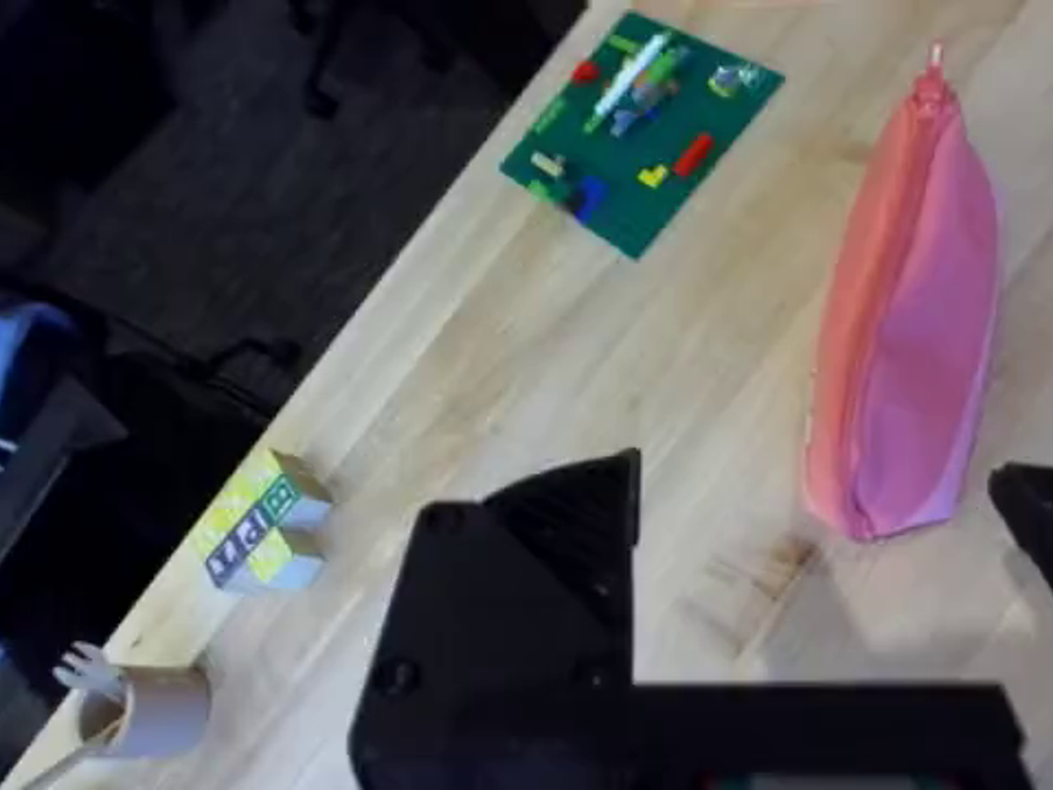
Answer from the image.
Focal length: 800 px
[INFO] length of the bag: 23 cm
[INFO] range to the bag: 36 cm
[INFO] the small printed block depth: 56 cm
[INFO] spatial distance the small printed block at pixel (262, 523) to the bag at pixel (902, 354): 45 cm
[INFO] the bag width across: 8 cm
